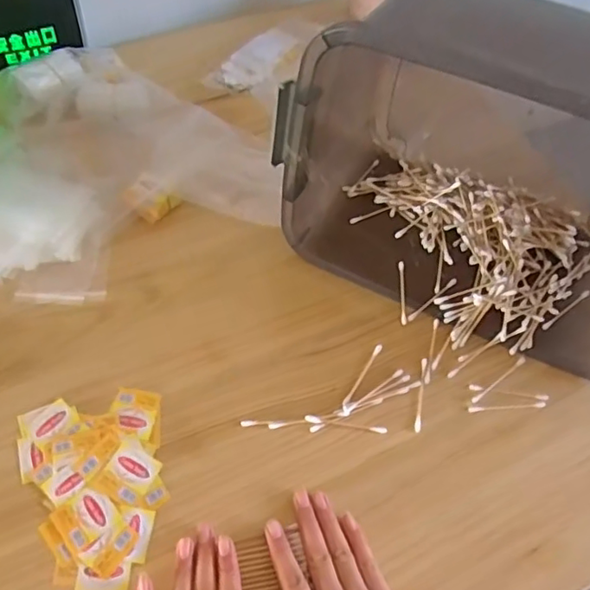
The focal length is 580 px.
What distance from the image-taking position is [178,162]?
0.624 meters

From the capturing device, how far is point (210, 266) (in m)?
0.572

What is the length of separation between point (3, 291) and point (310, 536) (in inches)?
14.16

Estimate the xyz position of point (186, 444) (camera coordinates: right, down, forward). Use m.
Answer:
(-0.092, 0.127, 0.496)

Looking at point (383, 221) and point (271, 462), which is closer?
point (271, 462)

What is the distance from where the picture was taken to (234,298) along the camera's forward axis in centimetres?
55.8

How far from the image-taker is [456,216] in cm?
62.0

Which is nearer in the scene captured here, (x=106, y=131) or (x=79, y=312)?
(x=79, y=312)

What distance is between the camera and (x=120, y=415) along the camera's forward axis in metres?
0.503

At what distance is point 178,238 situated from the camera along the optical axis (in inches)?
23.18

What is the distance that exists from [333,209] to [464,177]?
150 mm

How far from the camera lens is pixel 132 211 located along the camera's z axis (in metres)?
0.594

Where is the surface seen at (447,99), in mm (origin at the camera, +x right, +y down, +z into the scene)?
(181, -231, 690)

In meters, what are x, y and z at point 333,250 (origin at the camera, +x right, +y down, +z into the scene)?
(0.040, -0.046, 0.599)

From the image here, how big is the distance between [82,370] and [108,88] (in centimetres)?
33.8

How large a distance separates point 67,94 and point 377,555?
1.873 feet

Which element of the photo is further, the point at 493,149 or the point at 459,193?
the point at 493,149

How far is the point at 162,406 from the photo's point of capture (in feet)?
1.672

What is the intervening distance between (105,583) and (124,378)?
0.537 ft

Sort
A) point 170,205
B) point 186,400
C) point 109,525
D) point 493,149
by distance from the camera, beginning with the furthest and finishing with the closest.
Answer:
point 493,149 > point 170,205 > point 186,400 > point 109,525

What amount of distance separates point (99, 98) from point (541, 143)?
20.12 inches

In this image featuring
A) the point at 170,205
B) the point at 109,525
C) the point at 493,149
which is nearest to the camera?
the point at 109,525

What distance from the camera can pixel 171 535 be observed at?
0.458 m
